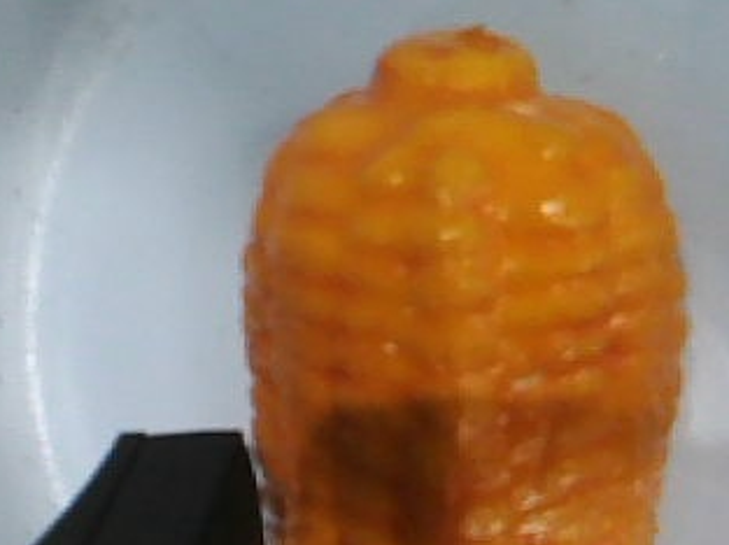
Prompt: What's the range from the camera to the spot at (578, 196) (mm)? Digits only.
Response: 105

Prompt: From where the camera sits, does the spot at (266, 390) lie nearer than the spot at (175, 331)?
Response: yes

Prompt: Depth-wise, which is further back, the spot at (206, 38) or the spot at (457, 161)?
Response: spot at (206, 38)

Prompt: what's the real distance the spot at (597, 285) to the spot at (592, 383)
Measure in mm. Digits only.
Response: 10

